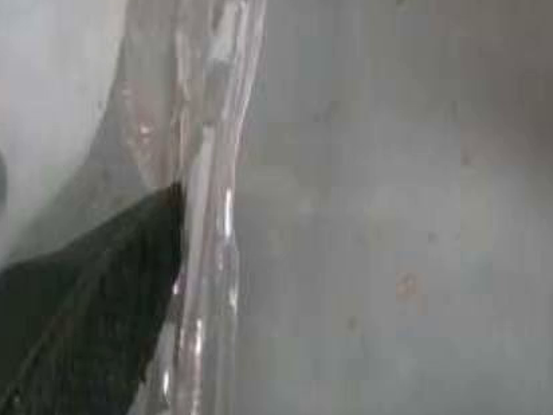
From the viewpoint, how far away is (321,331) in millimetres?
132

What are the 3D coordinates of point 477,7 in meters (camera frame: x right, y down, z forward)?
(0.047, -0.035, 0.146)

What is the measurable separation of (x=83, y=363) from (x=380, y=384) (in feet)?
0.193

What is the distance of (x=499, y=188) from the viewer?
0.445 ft

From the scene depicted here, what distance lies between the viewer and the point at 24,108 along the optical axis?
0.147 metres

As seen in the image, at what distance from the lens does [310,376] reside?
5.13 inches

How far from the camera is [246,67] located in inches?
5.76

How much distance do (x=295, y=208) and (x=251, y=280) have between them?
1.4cm

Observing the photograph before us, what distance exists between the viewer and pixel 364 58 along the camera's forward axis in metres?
0.145

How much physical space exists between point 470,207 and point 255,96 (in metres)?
0.050

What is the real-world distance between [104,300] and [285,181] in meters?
0.050

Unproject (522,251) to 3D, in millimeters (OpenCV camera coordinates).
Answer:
(53, 7, 132)

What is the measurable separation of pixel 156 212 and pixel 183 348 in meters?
0.028

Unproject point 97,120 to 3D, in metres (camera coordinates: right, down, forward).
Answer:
(-0.037, -0.014, 0.146)

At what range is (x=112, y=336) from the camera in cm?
10.2

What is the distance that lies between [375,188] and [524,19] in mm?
48

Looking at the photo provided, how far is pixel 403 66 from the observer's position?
144 millimetres

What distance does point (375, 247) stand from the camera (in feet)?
0.443
